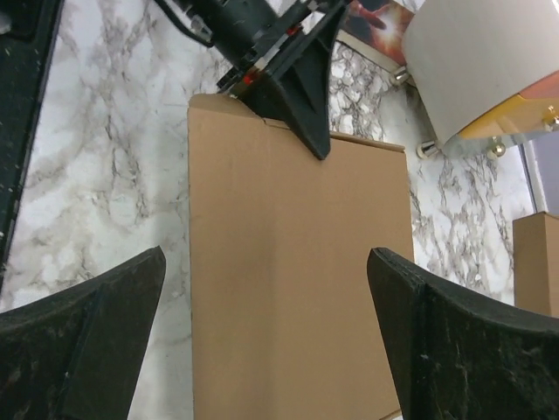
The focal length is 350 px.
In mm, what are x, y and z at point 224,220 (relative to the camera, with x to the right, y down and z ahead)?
(-38, 6, 229)

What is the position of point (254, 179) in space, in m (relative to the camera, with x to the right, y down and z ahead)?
(-0.019, -0.023, 0.248)

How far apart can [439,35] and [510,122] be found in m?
0.132

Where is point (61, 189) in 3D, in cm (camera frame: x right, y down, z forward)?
(-22.3, -2.2, 34.6)

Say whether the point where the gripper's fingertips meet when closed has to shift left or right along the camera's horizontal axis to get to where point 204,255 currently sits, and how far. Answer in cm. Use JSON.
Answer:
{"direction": "left", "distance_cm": 4.1}

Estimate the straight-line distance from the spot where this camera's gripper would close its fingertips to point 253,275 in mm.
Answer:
92

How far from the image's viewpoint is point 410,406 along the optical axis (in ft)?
0.342

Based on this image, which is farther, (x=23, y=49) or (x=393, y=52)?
(x=393, y=52)

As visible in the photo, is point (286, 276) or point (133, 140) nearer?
point (286, 276)

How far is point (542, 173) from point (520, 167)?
0.158 feet

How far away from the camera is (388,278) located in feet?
0.410

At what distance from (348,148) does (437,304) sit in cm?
24.4

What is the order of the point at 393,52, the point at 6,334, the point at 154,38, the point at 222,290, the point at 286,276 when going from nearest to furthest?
the point at 6,334 → the point at 222,290 → the point at 286,276 → the point at 154,38 → the point at 393,52

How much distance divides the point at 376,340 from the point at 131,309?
0.240m

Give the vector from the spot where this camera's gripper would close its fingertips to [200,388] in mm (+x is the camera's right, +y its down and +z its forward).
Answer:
(-41, 87, 55)

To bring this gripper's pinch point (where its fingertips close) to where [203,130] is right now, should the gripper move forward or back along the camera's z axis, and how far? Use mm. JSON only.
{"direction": "forward", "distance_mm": 79}

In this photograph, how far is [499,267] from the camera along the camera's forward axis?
497 mm

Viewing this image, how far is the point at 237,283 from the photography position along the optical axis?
228 millimetres

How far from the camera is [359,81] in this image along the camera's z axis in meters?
0.514

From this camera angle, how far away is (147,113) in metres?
0.397

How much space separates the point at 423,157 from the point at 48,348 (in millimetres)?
512

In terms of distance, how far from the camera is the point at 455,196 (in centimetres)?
50.9

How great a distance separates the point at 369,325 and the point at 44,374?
0.264 m

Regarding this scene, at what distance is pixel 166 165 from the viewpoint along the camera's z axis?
1.268 feet

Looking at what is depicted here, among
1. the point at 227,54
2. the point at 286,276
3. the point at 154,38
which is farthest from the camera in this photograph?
the point at 154,38

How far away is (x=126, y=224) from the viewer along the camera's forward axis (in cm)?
35.6

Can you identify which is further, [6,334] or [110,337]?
[110,337]
